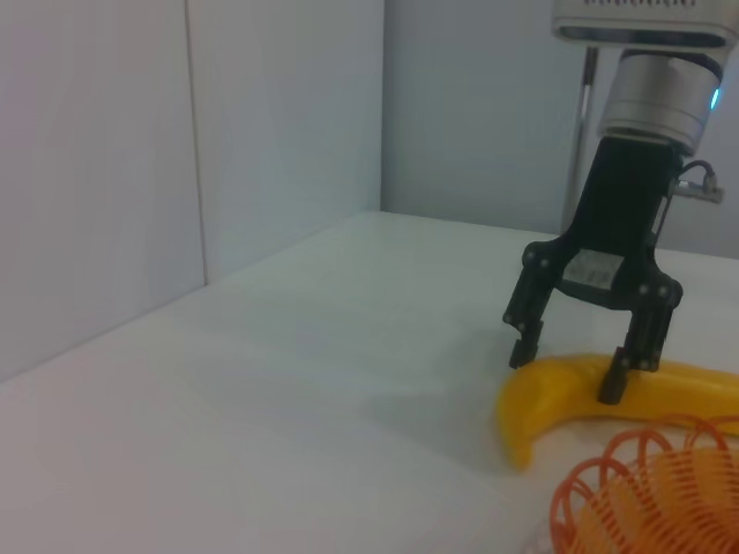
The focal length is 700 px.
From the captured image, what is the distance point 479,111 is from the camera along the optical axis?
0.86 meters

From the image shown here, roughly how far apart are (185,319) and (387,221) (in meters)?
0.37

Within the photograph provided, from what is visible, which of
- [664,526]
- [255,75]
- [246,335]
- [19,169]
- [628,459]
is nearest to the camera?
[664,526]

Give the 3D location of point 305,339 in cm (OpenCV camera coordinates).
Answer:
(-4.3, 4.6, 53.6)

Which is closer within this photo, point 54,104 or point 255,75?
point 54,104

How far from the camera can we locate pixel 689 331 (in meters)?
0.56

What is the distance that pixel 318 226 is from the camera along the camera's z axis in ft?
2.67

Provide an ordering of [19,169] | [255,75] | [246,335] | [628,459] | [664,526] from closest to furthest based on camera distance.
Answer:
[664,526] < [628,459] < [19,169] < [246,335] < [255,75]

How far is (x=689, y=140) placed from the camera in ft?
1.27

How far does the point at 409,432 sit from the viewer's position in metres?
0.41

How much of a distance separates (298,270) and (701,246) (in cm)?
45.4

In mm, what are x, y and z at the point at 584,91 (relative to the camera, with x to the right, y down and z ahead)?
(250, -211, 794)

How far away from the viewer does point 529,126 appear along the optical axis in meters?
0.83

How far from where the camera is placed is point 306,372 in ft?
1.59

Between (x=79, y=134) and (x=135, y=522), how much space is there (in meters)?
0.28

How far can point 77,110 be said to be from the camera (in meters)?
0.48

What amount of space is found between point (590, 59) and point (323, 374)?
51.3 cm

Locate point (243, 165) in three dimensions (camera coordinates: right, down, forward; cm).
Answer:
(-11.2, -10.8, 66.3)

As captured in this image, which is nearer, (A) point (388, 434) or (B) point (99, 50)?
(A) point (388, 434)

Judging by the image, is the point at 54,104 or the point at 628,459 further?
the point at 54,104

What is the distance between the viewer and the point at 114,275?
0.54 meters

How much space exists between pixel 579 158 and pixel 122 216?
1.713ft

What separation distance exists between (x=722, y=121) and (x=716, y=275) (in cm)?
17.4
